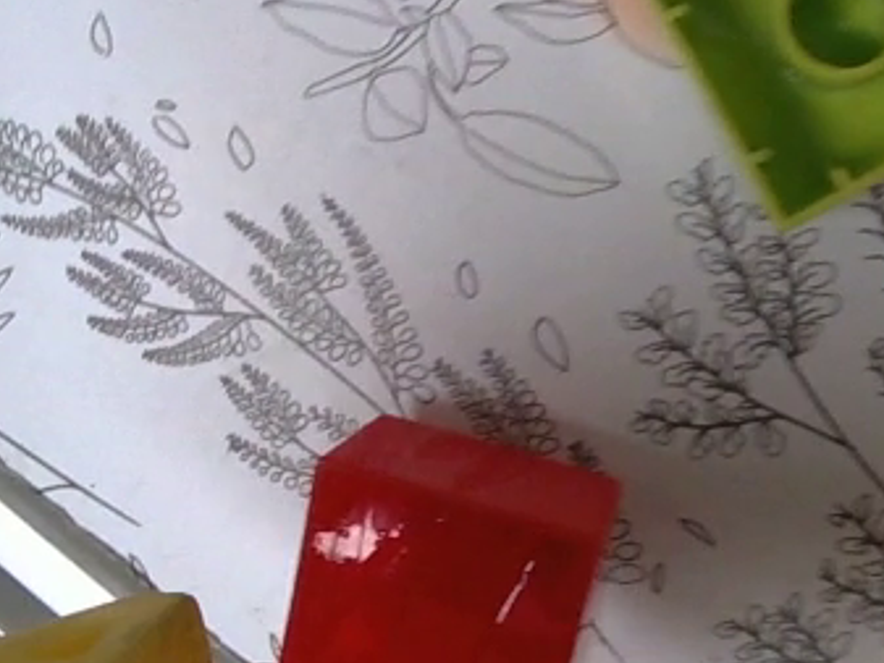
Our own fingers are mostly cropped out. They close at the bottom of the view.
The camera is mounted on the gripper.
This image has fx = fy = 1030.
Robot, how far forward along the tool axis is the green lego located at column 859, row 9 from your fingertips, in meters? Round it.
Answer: Roughly 0.03 m.
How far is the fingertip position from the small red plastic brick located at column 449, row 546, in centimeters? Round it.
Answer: Roughly 2 cm.
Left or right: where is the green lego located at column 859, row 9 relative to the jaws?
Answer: Right.
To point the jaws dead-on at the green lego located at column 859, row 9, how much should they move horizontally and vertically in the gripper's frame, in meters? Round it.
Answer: 0.03 m right / 0.05 m up.
